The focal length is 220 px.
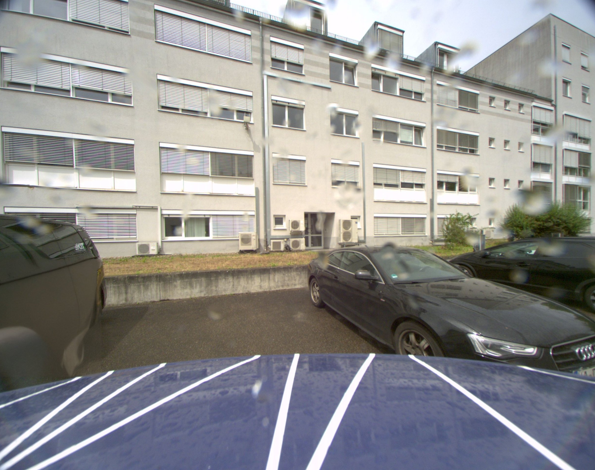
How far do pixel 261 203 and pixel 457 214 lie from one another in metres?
14.0

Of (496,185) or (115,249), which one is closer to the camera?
(115,249)

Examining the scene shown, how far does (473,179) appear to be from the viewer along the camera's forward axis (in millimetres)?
16722

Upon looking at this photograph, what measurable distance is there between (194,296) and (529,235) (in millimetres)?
16627

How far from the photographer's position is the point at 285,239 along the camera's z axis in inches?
468

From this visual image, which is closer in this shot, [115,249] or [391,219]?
[115,249]

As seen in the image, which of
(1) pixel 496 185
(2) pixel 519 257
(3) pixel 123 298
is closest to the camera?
(3) pixel 123 298

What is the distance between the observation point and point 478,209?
16.7 m

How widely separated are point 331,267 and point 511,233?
14.2 metres

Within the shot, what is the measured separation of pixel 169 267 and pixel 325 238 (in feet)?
29.8

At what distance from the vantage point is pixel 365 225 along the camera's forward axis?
13.5 metres

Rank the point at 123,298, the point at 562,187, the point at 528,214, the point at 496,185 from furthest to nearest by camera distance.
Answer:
the point at 562,187 > the point at 496,185 > the point at 528,214 > the point at 123,298

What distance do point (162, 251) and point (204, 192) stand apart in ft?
10.9

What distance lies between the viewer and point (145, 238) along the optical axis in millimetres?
9989

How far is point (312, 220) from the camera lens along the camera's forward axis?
54.4ft

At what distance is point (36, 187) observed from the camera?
8969 millimetres

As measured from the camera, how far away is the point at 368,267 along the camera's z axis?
340cm

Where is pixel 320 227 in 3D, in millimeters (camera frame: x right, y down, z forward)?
(1485, -457, 14640)

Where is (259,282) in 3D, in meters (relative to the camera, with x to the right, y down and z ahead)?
(-1.06, 1.30, 6.06)

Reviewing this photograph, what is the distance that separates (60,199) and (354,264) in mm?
12021

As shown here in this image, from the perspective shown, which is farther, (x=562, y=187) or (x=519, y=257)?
(x=562, y=187)

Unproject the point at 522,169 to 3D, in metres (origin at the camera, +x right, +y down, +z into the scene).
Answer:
(18.11, -5.28, 18.22)

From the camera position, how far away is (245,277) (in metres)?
5.99
